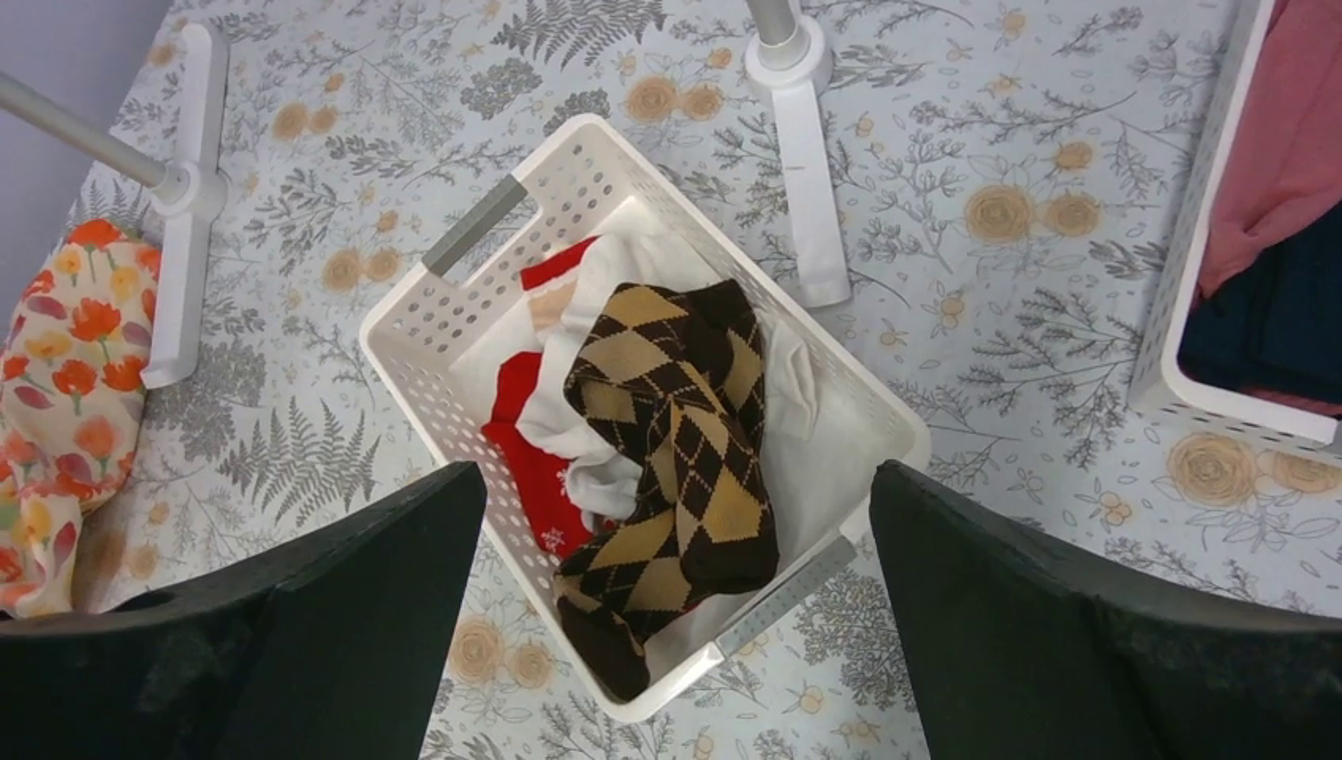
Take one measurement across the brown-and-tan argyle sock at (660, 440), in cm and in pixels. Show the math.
True span ≈ 19.6 cm
Edges: (654, 287), (669, 621)
Span in the image = √((669 - 654)² + (621 - 287)²) = 334 px
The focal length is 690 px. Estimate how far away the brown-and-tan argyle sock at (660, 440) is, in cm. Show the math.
Depth = focal length × true span / span in the image = 690 × 19.6 / 334 = 40.5 cm
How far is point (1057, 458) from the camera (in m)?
0.378
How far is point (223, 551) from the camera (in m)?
0.529
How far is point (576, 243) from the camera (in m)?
0.496
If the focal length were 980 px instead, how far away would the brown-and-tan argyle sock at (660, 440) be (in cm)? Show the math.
Depth = focal length × true span / span in the image = 980 × 19.6 / 334 = 57.5 cm
